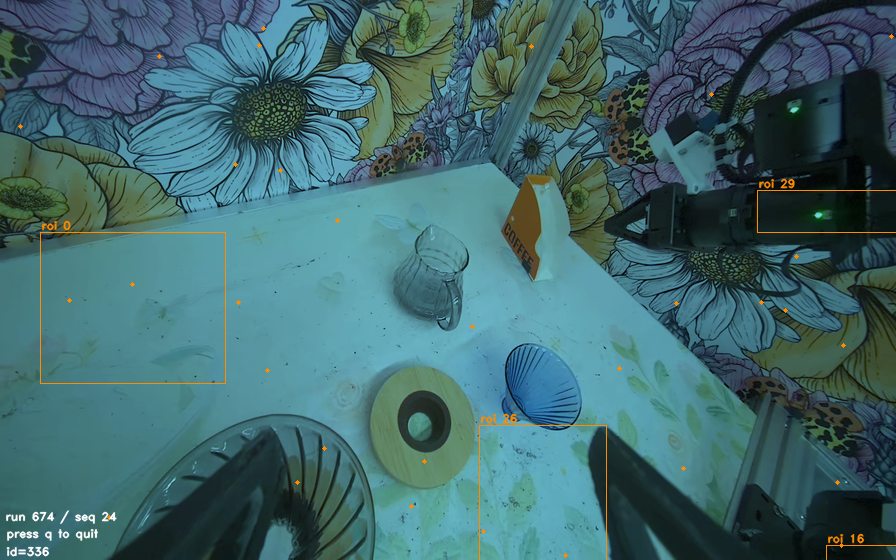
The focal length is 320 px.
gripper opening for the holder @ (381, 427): 12 cm
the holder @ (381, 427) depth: 34 cm
